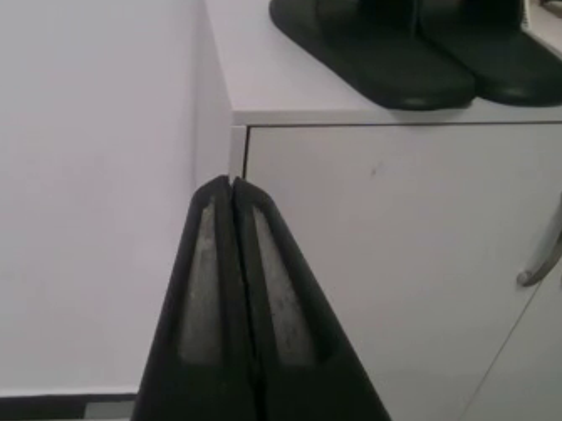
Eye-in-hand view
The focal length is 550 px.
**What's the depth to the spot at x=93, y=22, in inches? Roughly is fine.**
Maybe 21 inches.

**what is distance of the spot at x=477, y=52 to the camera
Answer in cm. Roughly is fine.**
About 37 centimeters.

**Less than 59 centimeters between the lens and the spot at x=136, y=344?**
No

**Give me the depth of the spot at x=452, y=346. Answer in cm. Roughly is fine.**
Somewhere near 49 centimeters.

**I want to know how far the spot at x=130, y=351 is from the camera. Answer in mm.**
817 millimeters, roughly.

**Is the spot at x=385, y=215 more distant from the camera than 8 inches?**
Yes

